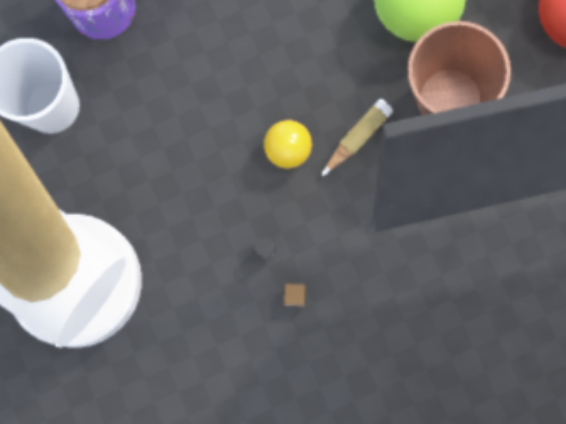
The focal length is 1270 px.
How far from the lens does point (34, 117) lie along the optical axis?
1.08 meters

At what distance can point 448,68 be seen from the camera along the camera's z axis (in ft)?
3.82

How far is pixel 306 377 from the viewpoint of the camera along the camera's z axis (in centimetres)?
113.8

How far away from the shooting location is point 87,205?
1172 millimetres

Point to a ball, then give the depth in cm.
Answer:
(288,144), 112.7 cm

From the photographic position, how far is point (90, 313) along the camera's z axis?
1.05m

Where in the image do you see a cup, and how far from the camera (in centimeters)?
(31,85), 117.6 centimeters

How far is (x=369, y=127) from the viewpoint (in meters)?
1.15

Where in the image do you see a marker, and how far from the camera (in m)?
(360, 134), 1.151 m

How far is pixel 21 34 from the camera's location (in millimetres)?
1201
